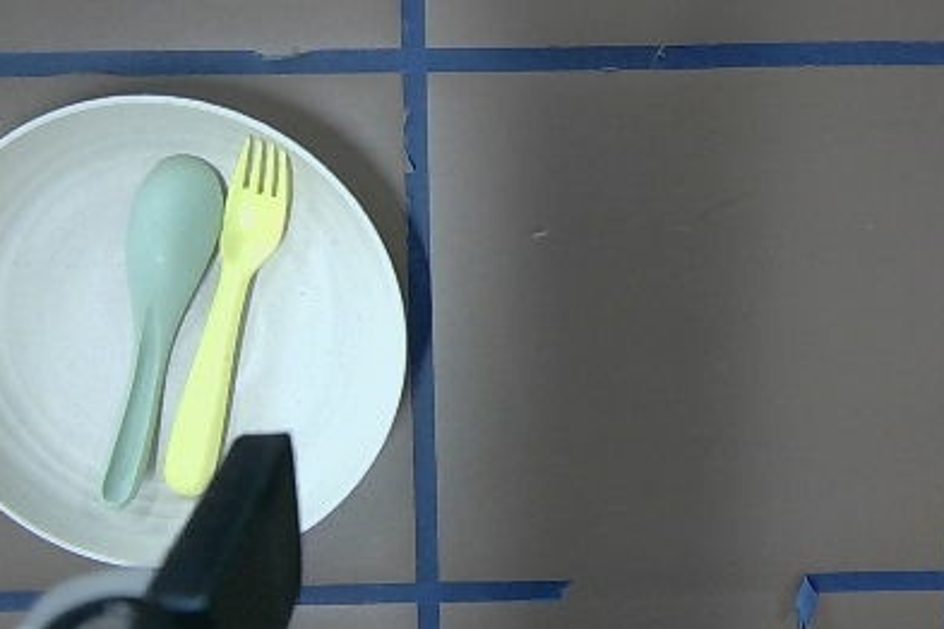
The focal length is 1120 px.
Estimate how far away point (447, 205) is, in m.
0.465
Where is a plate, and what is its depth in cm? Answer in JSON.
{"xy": [20, 334], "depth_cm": 47.0}
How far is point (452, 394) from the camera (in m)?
0.482
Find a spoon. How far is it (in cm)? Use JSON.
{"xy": [176, 214], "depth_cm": 44.9}
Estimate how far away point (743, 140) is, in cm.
46.2
